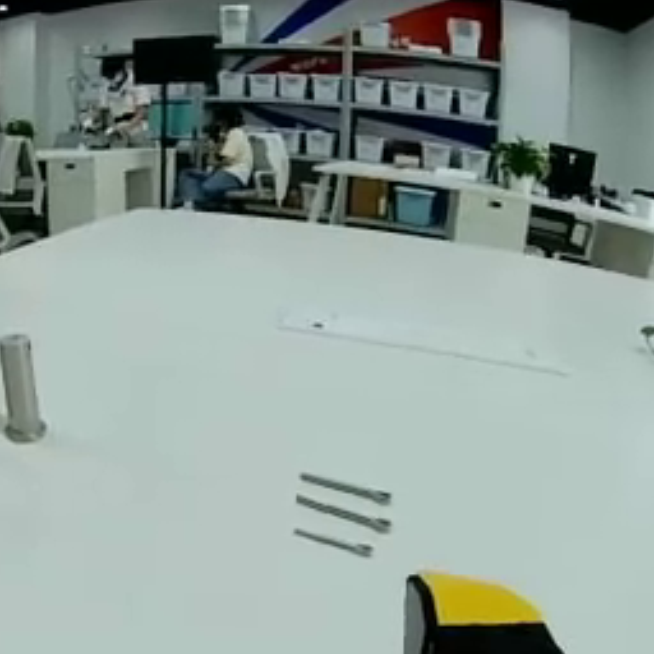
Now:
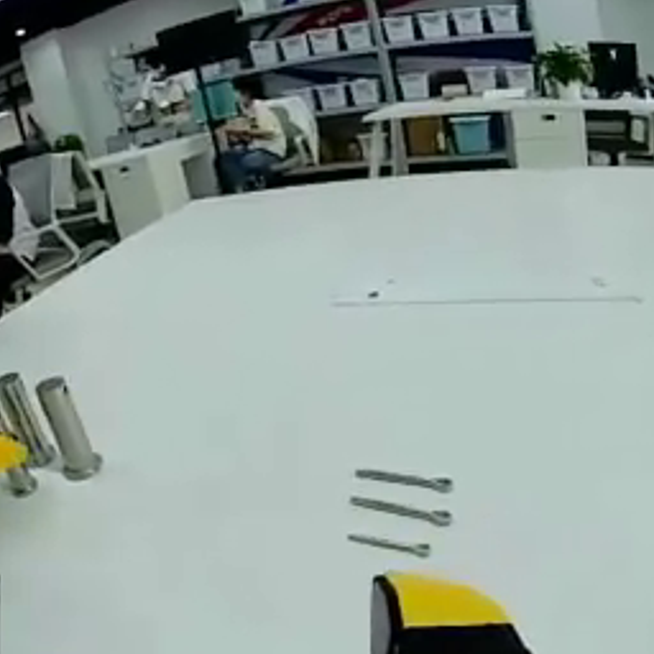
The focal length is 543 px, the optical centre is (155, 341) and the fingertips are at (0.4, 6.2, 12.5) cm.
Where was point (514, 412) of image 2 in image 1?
[447, 447]
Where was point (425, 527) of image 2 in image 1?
[366, 531]
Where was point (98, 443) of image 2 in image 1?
[42, 411]
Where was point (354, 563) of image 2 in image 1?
[301, 556]
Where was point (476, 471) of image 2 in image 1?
[414, 490]
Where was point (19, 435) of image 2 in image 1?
out of view
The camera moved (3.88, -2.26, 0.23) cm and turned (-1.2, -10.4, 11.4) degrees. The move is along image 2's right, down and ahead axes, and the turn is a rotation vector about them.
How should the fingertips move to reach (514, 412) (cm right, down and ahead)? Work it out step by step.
Match in image 1: (447, 447)
Lens distortion: too large to triangulate
Estimated depth ~ 26.8 cm
Right of the camera ~ 21.3 cm
Down from the camera ~ 4.2 cm
Offset = (right, down, depth) - fingertips = (21.3, 4.2, 26.8) - (0.4, 6.2, 12.5) = (20.9, -2.0, 14.3) cm
Would closing now pinch that exact spot? no
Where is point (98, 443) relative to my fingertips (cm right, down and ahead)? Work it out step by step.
Match in image 1: (42, 411)
Lens distortion: small
Without the rotation = (42, 411) rotated by (1.2, 10.4, -11.4) degrees = (156, 409)
Parallax in x = 156 - 98 = 58 px
Pixels from centre = 156 - 155 = 1 px
Depth = (focal length * move right - pixels from centre * move ahead) / parallax = (543 * 3.88 - 1 * 0.23) / 58 = (2106.84 - 0.23) / 58 = 2106.61 / 58 = 36.3 cm
Right of the camera = (x - centre x) * depth / focal length = (98 - 155) * 36.3 / 543 = -3.8 cm
Down from the camera = (y - centre y) * depth / focal length = (443 - 341) * 36.3 / 543 = 6.8 cm
Offset = (right, down, depth) - fingertips = (-3.8, 6.8, 36.3) - (0.4, 6.2, 12.5) = (-4.2, 0.6, 23.8) cm
Would closing now pinch that exact spot? no
